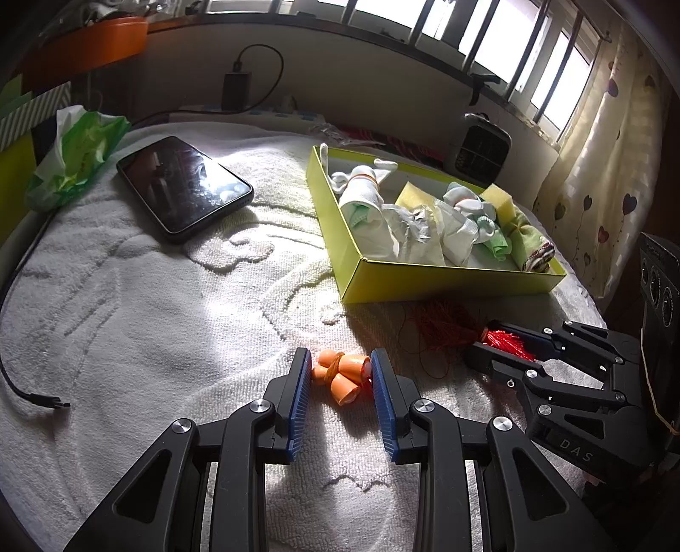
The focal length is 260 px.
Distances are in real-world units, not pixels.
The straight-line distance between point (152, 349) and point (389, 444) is 11 cm.
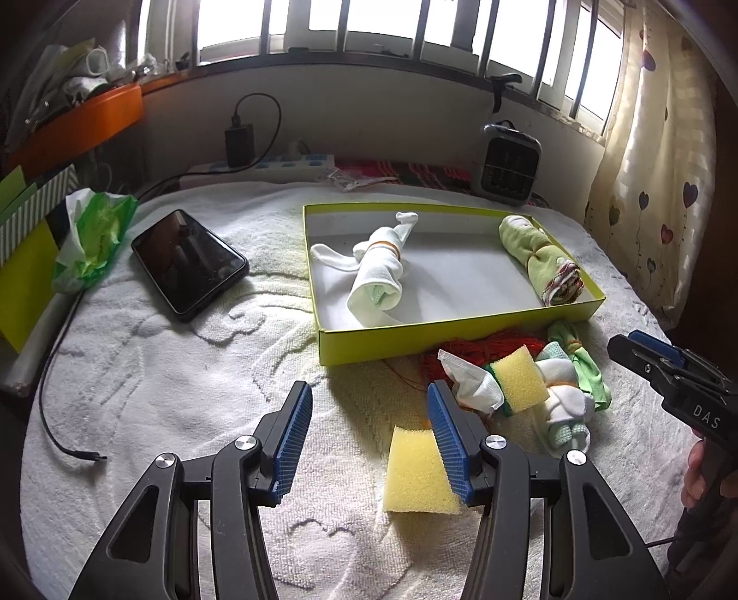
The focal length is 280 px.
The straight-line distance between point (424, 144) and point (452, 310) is 43 cm.
